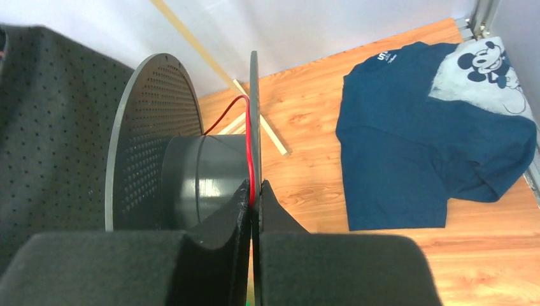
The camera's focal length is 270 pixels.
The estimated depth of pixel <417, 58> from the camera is 54.6 centimetres.
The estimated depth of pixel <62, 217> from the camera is 48.3 centimetres.
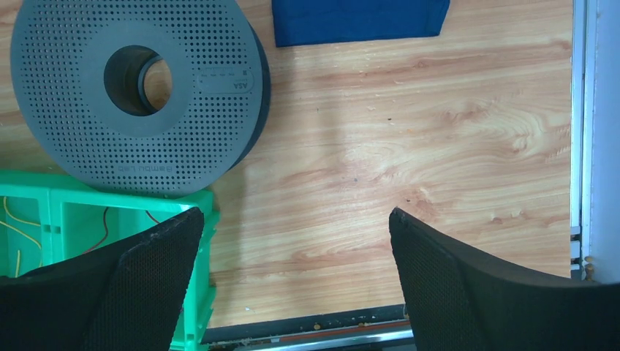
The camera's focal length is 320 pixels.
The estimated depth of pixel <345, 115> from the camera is 31.8 centimetres.
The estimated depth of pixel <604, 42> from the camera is 30.7 centimetres.
